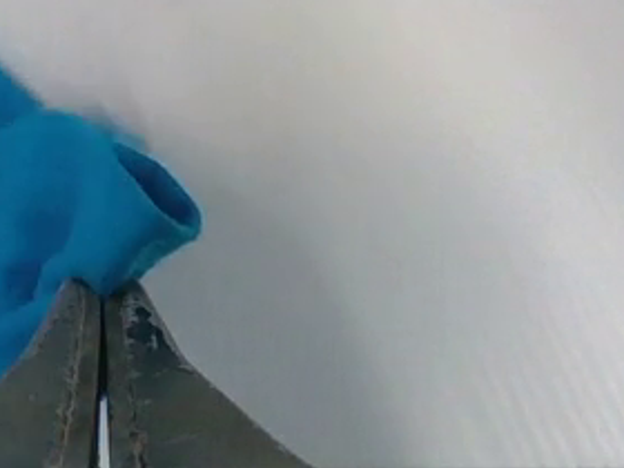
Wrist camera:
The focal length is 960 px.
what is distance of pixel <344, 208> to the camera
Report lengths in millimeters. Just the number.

310

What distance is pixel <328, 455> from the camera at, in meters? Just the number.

0.307

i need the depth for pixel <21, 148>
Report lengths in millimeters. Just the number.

337

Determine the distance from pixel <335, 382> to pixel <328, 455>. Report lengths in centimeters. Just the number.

2.3

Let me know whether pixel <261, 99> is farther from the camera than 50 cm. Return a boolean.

false

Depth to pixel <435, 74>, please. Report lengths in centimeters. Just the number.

30.4

